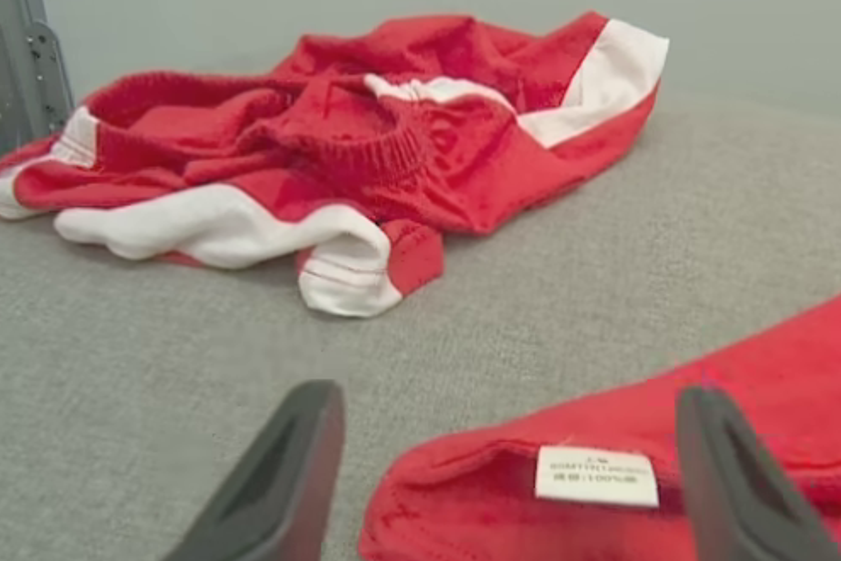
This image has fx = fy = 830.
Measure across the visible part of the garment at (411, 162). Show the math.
True span: about 25.7 cm
Edges: (56, 229), (646, 118)
Span in pixels = sqrt((646 - 56)^2 + (229 - 118)^2) = 600 px
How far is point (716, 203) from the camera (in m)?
0.359
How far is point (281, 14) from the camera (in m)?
0.819
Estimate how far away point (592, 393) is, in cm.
24.4
